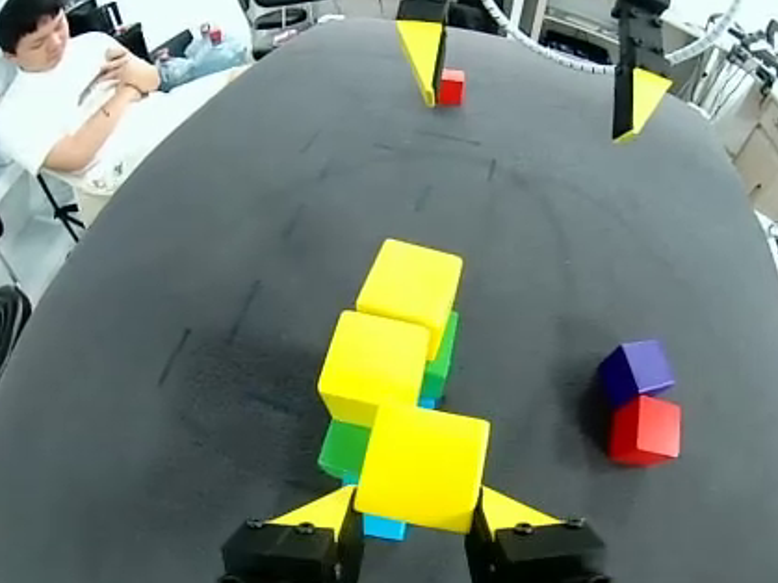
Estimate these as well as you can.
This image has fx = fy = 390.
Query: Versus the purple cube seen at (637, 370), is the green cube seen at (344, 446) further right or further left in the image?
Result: Left.
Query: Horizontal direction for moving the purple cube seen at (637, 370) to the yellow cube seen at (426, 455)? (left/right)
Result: Left.
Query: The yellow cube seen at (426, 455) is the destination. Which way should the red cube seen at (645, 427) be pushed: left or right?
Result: Left.
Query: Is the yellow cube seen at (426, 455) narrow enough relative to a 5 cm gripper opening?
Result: Yep.
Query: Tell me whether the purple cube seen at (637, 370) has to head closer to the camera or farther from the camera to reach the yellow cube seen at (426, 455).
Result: Closer.
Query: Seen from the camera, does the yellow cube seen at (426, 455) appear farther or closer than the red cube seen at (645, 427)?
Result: Closer.
